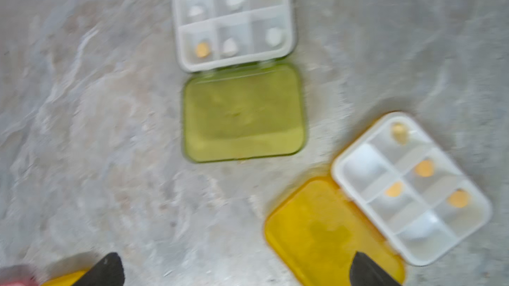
(1) Suppose the frame gets spun around a half turn. Would the open green pillbox seen at <233, 18> then be to the right or left of the open orange pillbox seen at <409, 185>? Return JSON.
Solution: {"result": "right"}
(2) If this photo were turned upside down, which would then appear higher in it: the open green pillbox seen at <233, 18> or the open orange pillbox seen at <409, 185>? Return JSON.
Solution: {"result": "the open orange pillbox"}
(3) If a spotlight sweeping sideways lit the open green pillbox seen at <233, 18> first and then the open orange pillbox seen at <409, 185>, which way was it moving, left or right? Return JSON.
Solution: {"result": "right"}
